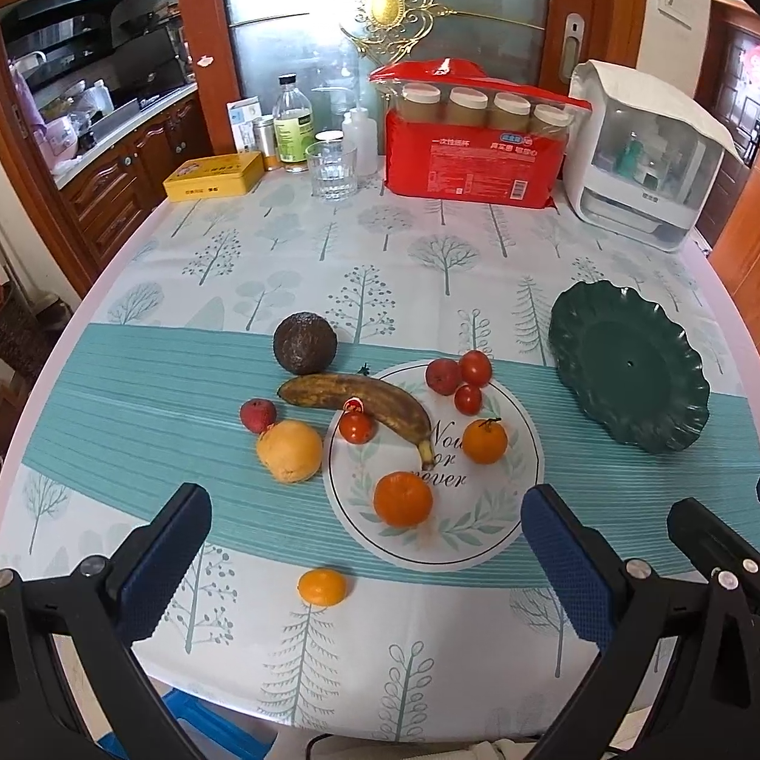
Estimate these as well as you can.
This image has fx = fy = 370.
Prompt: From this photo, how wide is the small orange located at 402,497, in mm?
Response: 46

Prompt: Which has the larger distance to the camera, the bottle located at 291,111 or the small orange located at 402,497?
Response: bottle

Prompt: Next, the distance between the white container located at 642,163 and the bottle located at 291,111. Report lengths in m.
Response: 0.616

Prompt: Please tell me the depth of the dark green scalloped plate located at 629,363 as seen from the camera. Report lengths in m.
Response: 0.364

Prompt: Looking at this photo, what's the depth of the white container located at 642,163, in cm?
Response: 40.0

